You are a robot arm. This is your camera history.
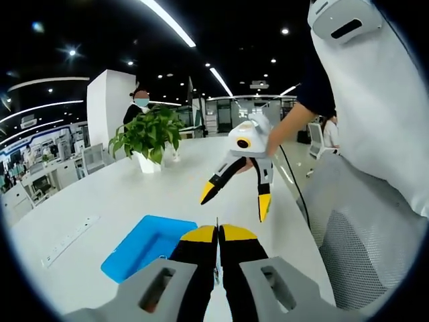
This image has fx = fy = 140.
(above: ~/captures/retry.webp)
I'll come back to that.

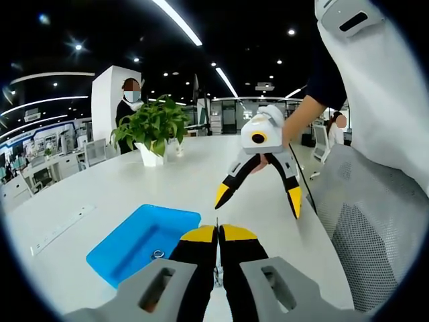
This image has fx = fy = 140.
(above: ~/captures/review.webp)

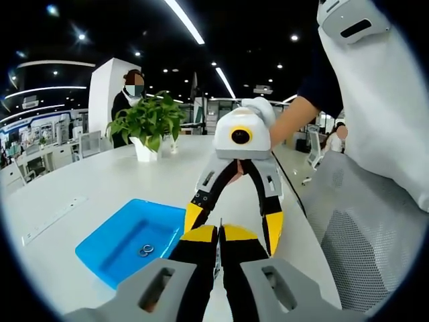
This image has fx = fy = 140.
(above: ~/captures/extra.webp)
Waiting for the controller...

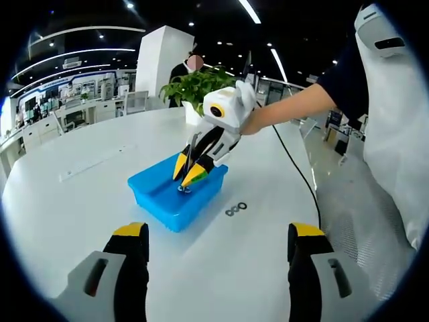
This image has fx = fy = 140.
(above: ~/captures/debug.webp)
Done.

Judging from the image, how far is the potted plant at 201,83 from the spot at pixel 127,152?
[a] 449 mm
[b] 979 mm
a
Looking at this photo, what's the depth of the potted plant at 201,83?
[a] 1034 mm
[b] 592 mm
b
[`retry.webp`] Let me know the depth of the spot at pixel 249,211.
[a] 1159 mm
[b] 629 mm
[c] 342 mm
c
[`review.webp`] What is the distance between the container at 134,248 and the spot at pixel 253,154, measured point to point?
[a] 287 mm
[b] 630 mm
a
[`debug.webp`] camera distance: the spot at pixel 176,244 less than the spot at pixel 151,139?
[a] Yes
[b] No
a
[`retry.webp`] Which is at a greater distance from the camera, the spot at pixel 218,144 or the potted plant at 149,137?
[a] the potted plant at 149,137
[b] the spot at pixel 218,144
b
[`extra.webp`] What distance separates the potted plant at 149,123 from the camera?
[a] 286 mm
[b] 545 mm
b
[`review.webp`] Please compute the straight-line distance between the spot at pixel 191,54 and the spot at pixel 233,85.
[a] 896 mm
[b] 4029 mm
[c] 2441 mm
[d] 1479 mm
c
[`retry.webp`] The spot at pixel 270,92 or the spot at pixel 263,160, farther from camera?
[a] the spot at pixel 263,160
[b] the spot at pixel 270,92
b
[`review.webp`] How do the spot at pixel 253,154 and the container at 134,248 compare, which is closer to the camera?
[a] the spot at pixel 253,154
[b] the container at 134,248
b
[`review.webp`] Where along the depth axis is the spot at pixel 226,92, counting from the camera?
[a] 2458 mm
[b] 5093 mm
b
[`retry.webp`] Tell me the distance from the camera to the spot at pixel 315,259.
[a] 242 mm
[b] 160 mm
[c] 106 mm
b
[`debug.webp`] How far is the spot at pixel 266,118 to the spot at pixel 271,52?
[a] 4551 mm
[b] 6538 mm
a
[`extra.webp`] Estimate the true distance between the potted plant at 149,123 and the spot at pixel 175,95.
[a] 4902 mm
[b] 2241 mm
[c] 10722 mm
a
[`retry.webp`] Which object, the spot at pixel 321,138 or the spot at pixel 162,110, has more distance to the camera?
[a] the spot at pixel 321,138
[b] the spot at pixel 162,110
a
